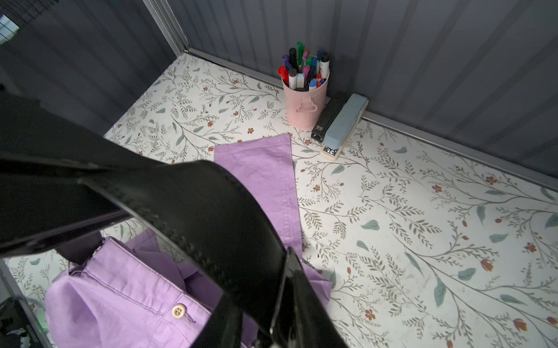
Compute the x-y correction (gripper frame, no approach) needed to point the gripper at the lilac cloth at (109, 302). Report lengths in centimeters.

It's 19.4 cm left and 14.9 cm down in the gripper's frame.

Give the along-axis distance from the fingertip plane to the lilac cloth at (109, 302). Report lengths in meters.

0.079 m from the fingertips.

